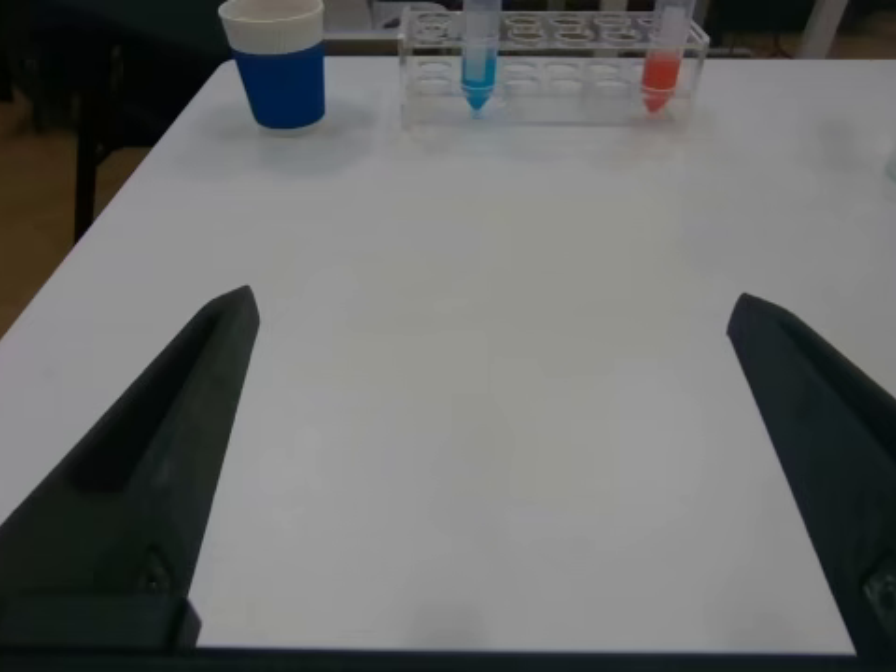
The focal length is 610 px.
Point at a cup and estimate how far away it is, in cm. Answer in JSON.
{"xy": [271, 68], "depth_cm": 45.1}
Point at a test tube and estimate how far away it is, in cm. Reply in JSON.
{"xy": [478, 73], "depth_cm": 47.5}
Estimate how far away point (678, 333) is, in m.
0.325
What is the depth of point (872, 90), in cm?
56.4
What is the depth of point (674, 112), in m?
0.511
